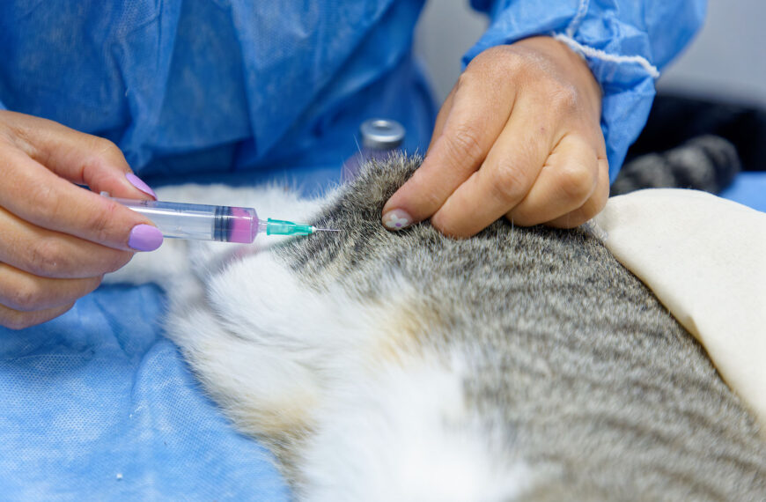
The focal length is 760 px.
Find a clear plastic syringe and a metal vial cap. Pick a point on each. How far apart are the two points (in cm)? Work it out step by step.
Clear plastic syringe: at (214, 222), depth ≈ 25.7 cm
Metal vial cap: at (381, 134), depth ≈ 35.2 cm
Difference across the image ≈ 7.2 cm
Depth difference = 35.2 - 25.7 = 9.5 cm
Total distance = √(difference across the image² + depth difference²) = √(7.2² + 9.5²) = 11.9 cm
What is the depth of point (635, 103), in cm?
32.1
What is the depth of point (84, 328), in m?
0.28
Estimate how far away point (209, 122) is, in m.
0.34
